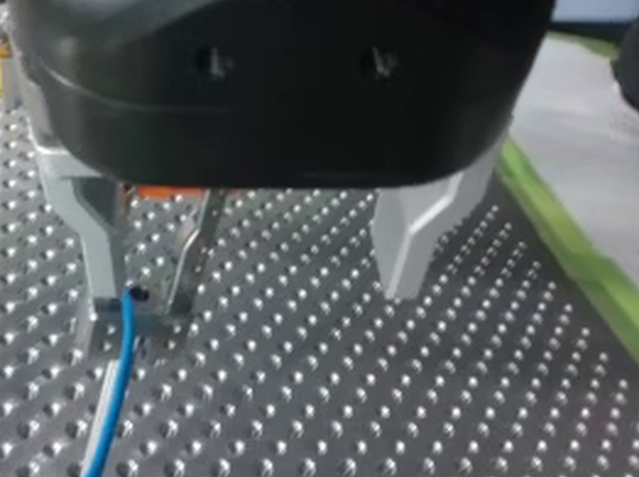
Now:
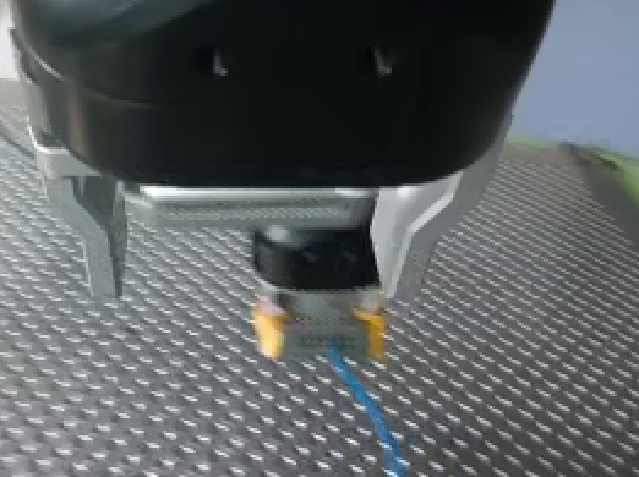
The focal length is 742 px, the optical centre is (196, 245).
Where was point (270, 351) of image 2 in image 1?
[0, 98]
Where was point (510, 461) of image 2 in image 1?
[266, 236]
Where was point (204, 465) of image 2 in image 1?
out of view
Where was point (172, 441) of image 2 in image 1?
out of view
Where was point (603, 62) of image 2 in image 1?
out of view
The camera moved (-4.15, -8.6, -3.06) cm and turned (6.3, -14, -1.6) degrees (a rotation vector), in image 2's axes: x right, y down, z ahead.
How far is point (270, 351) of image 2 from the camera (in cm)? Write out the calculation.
Same point in image 1: (0, 98)
Lens distortion: small
With the camera's turn undone = (0, 98) rotated by (-6.3, 14, 1.6) degrees = (190, 182)
Shift in y = 182 - 351 = -169 px
Pixels from centre = 182 - 245 = -63 px
Depth = (focal length · move down - pixels from centre · move ahead) / shift = (742 · (-8.6) - (-63) · (-3.06)) / (-169) = (-6381.2 - 192.78) / (-169) = -6573.98 / (-169) = 38.9 cm
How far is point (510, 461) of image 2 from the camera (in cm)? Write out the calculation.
Same point in image 1: (266, 236)
Lens distortion: small
With the camera's turn undone = (266, 236) rotated by (-6.3, 14, 1.6) degrees = (457, 325)
Shift in y = 325 - 461 = -136 px
Pixels from centre = 325 - 245 = 80 px
Depth = (focal length · move down - pixels from centre · move ahead) / shift = (742 · (-8.6) - 80 · (-3.06)) / (-136) = (-6381.2 - (-244.8)) / (-136) = -6136.4 / (-136) = 45.1 cm
